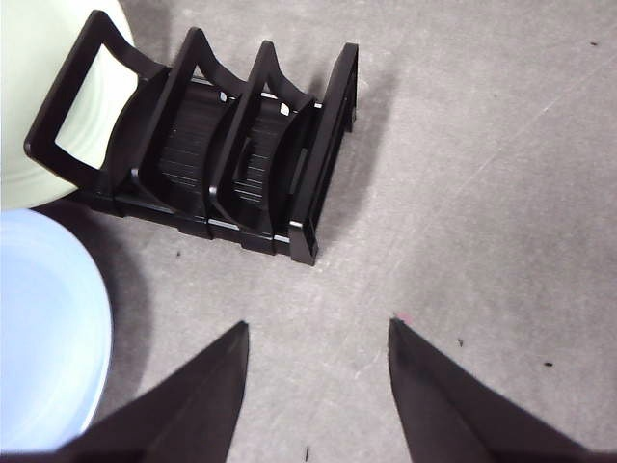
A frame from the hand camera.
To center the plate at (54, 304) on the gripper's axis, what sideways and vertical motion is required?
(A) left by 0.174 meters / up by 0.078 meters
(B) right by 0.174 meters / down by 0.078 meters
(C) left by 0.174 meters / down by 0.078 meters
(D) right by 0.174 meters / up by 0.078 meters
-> (C)
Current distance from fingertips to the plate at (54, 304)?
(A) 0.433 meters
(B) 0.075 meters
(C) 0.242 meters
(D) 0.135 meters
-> (C)
